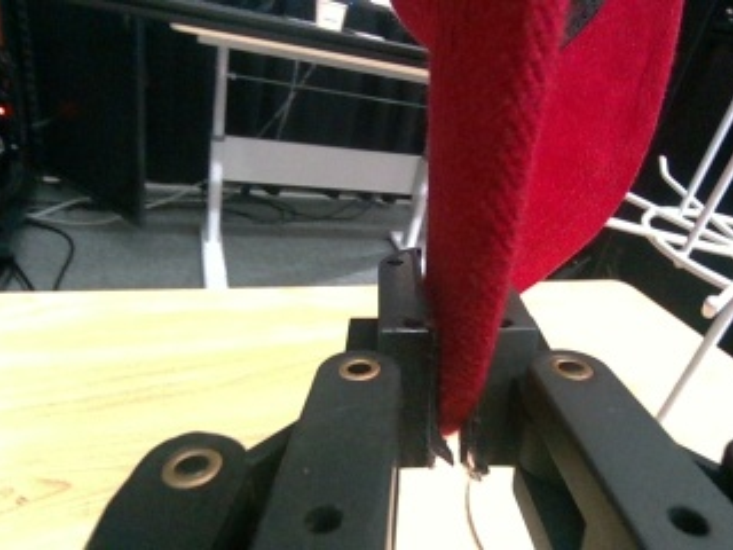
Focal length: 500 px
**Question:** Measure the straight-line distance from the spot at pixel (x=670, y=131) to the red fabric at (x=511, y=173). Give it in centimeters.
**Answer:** 157.6 centimeters

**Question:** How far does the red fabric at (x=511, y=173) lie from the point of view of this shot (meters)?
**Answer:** Around 0.061 meters.

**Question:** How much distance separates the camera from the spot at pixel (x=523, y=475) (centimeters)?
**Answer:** It's roughly 7.9 centimeters from the lens.

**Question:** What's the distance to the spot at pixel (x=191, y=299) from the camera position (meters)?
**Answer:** Its depth is about 0.438 meters.

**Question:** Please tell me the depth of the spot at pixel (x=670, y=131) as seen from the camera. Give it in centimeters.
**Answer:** Its depth is about 134.2 centimeters.

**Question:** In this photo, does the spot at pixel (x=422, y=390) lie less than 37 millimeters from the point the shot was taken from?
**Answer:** no

